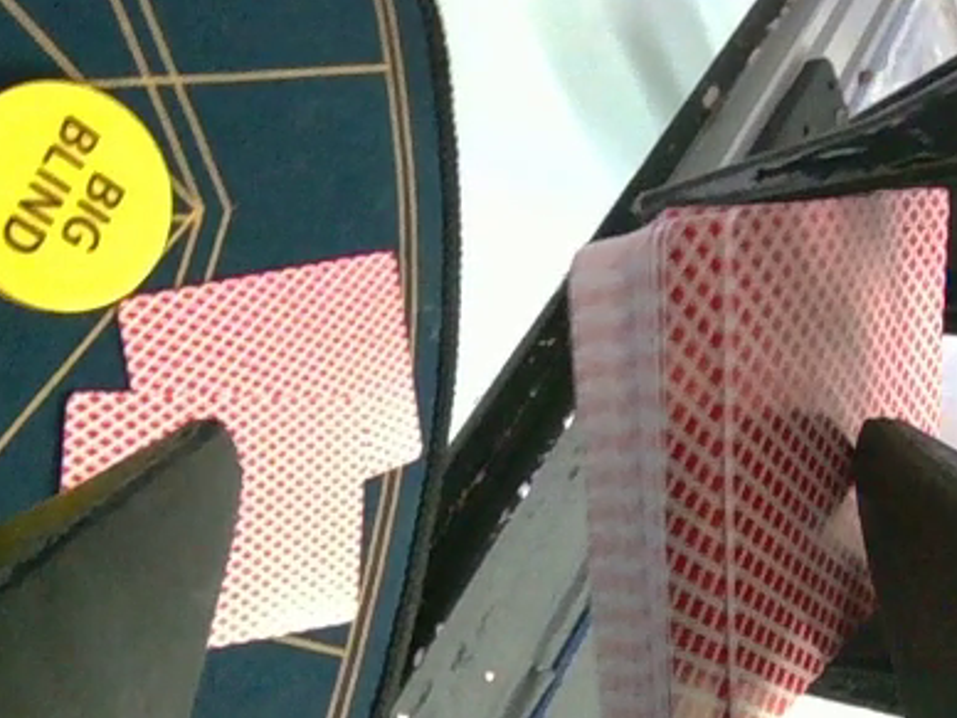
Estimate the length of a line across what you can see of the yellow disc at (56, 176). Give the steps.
True size ≈ 5.0 cm
Edge pixels: (56, 82), (56, 312)
Size in the image = 312 − 82 = 230 px
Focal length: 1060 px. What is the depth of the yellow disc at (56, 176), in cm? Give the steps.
Distance from the camera = focal length × true size / size in the image = 1060 × 5.0 / 230 = 23.0 cm
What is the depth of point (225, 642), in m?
0.267
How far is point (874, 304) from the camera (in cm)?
14.8
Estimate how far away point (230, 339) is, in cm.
27.0
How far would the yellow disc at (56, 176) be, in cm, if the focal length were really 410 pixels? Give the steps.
Distance from the camera = focal length × true size / size in the image = 410 × 5.0 / 230 = 8.9 cm
